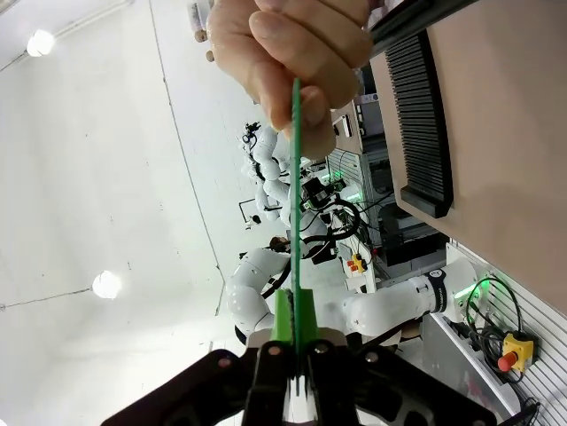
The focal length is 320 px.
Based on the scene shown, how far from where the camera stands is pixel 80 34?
11.710ft

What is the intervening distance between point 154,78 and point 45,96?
6.370 feet

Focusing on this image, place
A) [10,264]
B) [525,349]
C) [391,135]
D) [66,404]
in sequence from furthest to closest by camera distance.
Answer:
[10,264]
[66,404]
[391,135]
[525,349]

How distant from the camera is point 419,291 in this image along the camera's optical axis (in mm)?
812

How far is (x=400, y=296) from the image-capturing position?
803 millimetres

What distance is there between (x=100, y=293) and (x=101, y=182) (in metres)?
2.068

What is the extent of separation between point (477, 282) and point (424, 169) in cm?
37.6

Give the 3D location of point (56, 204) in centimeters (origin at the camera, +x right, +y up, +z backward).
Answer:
(-387.6, 25.2, -444.2)

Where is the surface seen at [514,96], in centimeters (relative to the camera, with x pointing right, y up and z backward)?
(33.0, 17.7, -35.2)

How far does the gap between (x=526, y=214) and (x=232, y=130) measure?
4.535m

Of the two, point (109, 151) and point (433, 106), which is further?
point (109, 151)

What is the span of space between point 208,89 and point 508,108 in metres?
4.487

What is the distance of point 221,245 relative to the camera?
528.1cm

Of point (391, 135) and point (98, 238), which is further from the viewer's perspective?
point (98, 238)

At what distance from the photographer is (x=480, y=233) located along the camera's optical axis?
540 mm

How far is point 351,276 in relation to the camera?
8.004 feet

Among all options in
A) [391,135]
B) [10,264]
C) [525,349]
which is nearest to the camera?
[525,349]

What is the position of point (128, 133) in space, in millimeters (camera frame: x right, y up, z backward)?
(-2362, 1289, -4295)

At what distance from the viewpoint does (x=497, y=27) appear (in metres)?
0.328

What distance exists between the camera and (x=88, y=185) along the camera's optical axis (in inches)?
175.49

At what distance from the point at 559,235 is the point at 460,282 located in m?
0.505

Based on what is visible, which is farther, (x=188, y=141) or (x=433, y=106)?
(x=188, y=141)

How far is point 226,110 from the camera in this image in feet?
14.556
